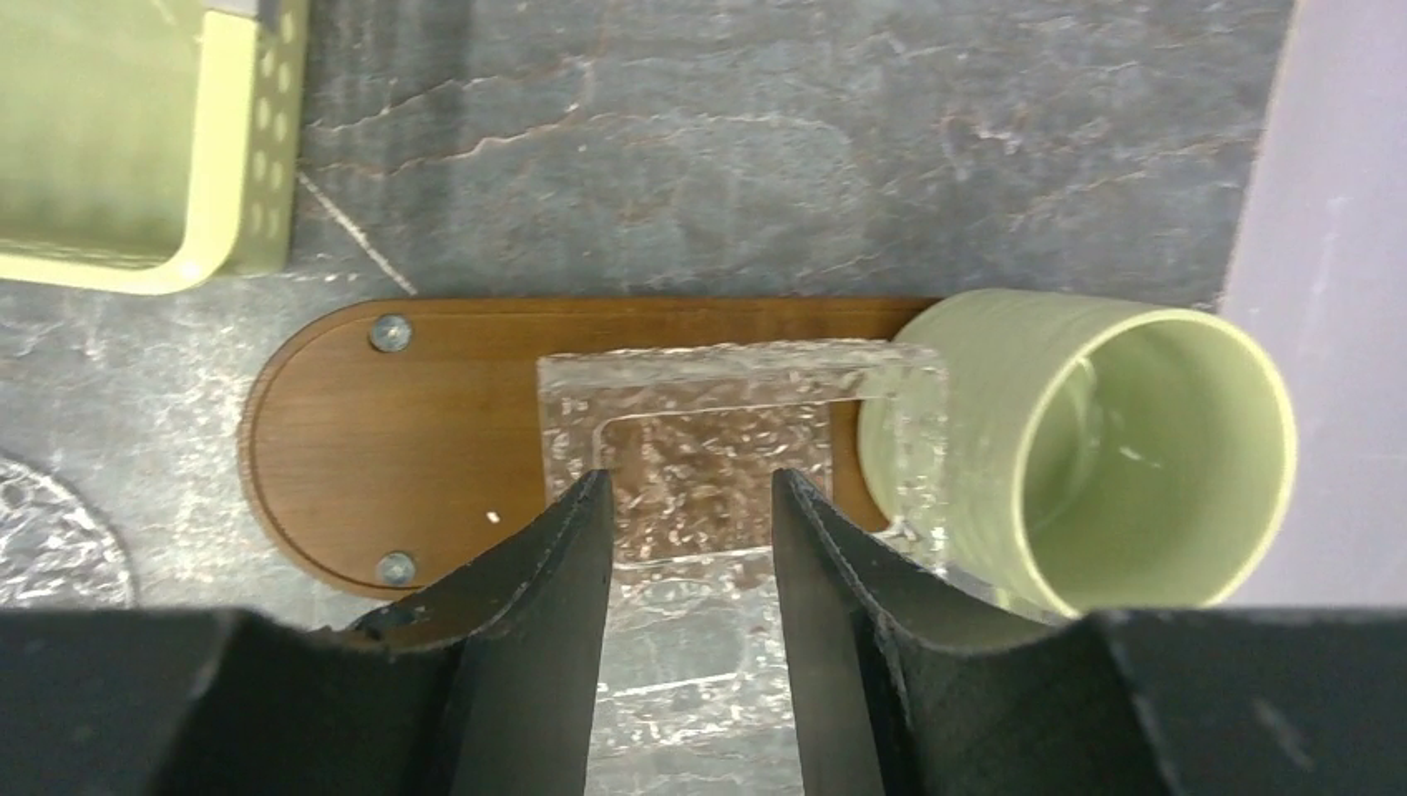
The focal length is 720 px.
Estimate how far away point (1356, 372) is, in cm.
31.6
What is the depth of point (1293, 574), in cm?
32.7
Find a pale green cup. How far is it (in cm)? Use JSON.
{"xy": [1120, 455], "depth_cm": 25.7}
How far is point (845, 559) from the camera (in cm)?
9.4
